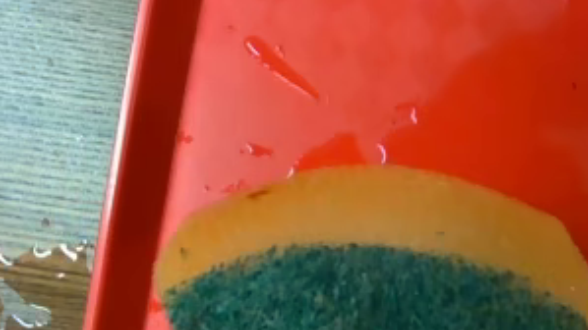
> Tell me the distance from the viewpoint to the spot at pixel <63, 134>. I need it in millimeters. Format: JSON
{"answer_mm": 218}
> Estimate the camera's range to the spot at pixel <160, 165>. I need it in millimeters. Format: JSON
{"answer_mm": 209}
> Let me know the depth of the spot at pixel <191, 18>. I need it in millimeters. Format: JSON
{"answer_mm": 213}
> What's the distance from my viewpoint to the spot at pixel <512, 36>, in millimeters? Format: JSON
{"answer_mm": 203}
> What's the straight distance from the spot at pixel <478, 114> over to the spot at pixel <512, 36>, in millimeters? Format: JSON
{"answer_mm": 27}
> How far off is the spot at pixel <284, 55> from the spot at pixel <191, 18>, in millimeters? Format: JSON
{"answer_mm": 31}
